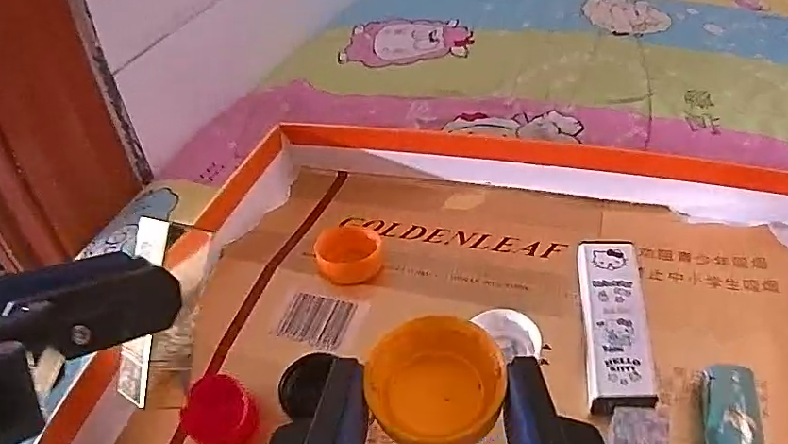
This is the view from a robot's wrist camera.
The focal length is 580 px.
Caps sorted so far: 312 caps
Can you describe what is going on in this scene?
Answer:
A shallow box with an orange rim sits on a colourful cloth printed with cartoon animals. Inside it are several round caps, a slim Hello Kitty box and a teal cylindrical object on brown printed cardboard. Dark gripper jaws reach in from the bottom, on either side of an amber cap.
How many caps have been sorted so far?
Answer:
312 caps
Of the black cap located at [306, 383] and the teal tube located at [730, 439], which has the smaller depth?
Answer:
the teal tube
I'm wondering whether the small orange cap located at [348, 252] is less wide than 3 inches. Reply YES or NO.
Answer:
YES
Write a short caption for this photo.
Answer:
A gripper hovers over colourful round caps and other small items in a shallow cardboard box.
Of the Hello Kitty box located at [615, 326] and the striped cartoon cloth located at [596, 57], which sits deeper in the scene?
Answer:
the striped cartoon cloth
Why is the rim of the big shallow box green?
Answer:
The rim of the box is orange, not green.
